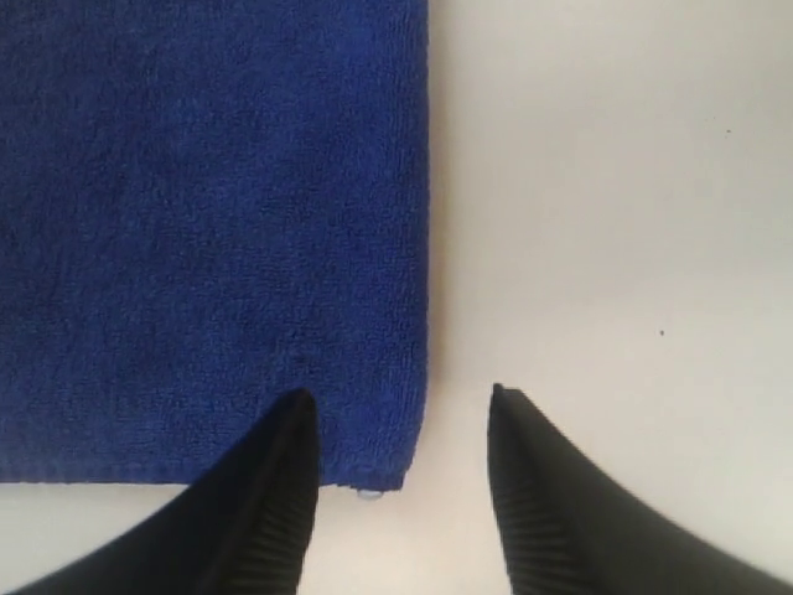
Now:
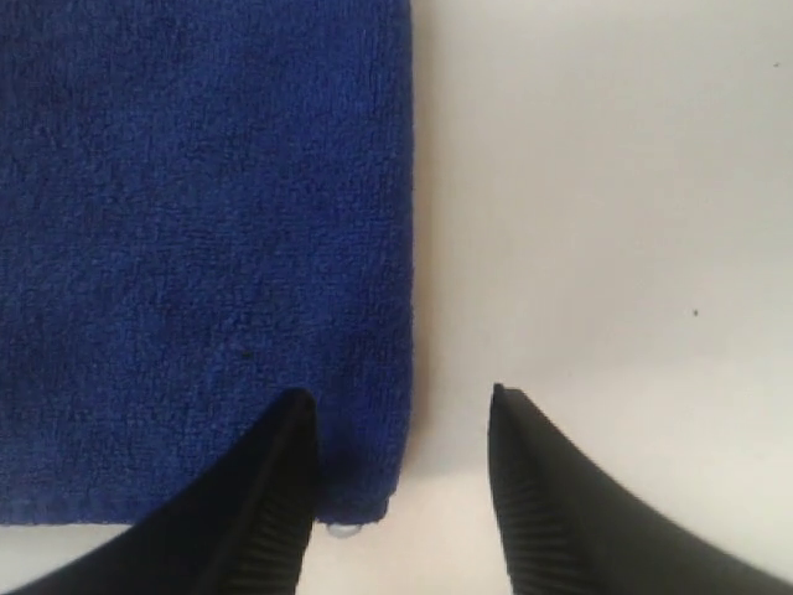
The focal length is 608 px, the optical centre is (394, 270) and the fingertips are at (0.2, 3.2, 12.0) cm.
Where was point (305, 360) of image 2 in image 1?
[345, 364]
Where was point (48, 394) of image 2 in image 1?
[157, 386]
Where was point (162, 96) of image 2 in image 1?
[244, 166]
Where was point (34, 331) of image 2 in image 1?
[148, 339]
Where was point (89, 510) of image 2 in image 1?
[182, 474]
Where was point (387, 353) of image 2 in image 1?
[407, 360]
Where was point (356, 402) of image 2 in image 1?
[383, 397]
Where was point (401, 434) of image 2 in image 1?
[418, 422]
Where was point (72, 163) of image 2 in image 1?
[179, 216]
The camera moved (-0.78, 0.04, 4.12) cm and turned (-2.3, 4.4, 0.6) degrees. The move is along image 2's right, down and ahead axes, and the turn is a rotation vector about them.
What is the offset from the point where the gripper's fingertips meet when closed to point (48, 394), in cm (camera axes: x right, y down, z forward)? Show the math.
Same point in image 1: (157, 386)
Lens distortion: small
Without the rotation = (157, 386) rotated by (2.3, -4.4, -0.6) degrees = (105, 367)
Disparity in x = 105 - 48 = 57 px
Pixels from centre = 105 - 394 = -289 px
Depth = (focal length * move right - pixels from centre * move ahead) / disparity = (608 * (-0.78) - (-289) * 4.12) / 57 = (-474.24 - (-1190.68)) / 57 = 716.44 / 57 = 12.6 cm
Right of the camera = (x - centre x) * depth / focal length = (48 - 394) * 12.6 / 608 = -7.2 cm
Down from the camera = (y - centre y) * depth / focal length = (394 - 270) * 12.6 / 608 = 2.6 cm
Offset = (right, down, depth) - fingertips = (-7.2, 2.6, 12.6) - (0.2, 3.2, 12.0) = (-7.4, -0.6, 0.6) cm
Is that point where the fingertips would close? no
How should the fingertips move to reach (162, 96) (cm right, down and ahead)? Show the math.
Same point in image 1: (244, 166)
Lens distortion: small
Without the rotation = (244, 166) rotated by (2.3, -4.4, -0.6) degrees = (191, 140)
Disparity in y = 140 - 96 = 44 px
Pixels from centre = 140 - 270 = -130 px
Depth = (focal length * move down - pixels from centre * move ahead) / disparity = (608 * 0.04 - (-130) * 4.12) / 44 = (24.32 - (-535.6)) / 44 = 559.92 / 44 = 12.7 cm
Right of the camera = (x - centre x) * depth / focal length = (162 - 394) * 12.7 / 608 = -4.8 cm
Down from the camera = (y - centre y) * depth / focal length = (96 - 270) * 12.7 / 608 = -3.6 cm
Offset = (right, down, depth) - fingertips = (-4.8, -3.6, 12.7) - (0.2, 3.2, 12.0) = (-5.0, -6.8, 0.7) cm
Is that point where the fingertips would close? no
